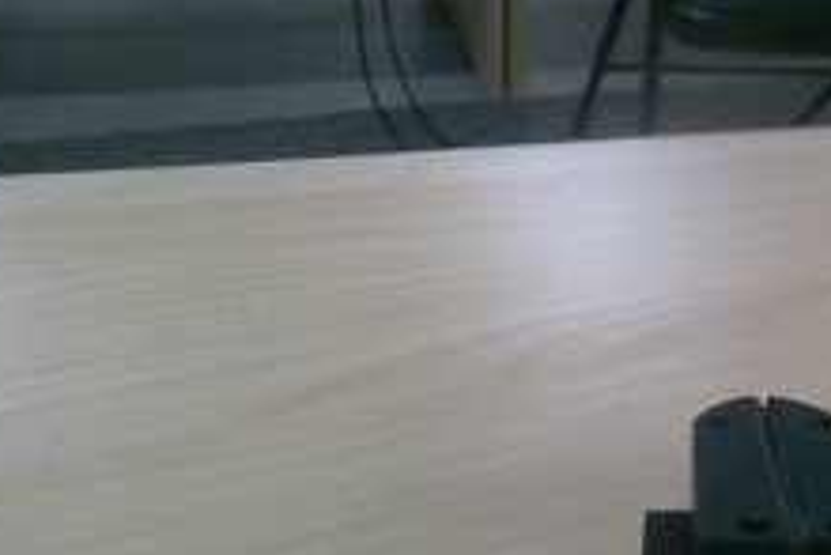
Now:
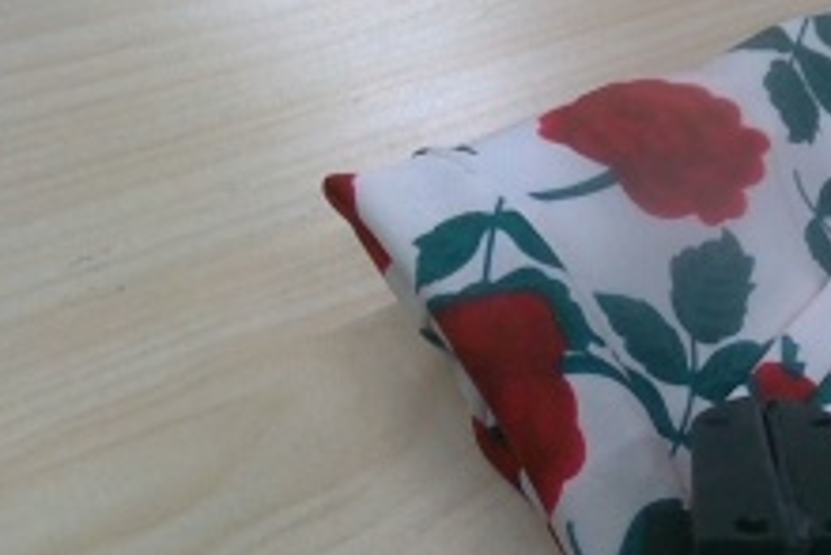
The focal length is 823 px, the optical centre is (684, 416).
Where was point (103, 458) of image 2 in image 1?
out of view
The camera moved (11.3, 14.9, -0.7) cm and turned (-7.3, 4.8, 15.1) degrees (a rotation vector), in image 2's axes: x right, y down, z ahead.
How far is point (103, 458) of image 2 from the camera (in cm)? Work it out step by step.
Same point in image 1: out of view, so can't triangulate
Depth ≈ 12.9 cm
